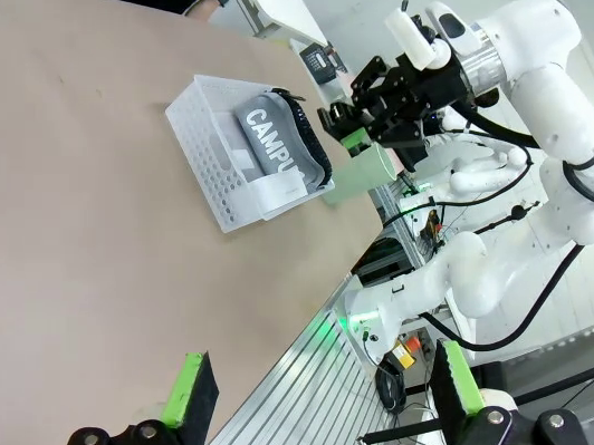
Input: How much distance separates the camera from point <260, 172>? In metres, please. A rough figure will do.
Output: 0.69 metres.
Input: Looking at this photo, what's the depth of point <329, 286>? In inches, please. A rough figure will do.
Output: Somewhere near 29 inches.
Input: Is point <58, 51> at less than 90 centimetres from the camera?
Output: Yes.
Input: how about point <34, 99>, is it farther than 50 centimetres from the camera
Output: No.
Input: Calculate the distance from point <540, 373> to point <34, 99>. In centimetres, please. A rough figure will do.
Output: About 348 centimetres apart.
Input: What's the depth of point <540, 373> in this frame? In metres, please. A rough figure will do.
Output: 2.67 metres.
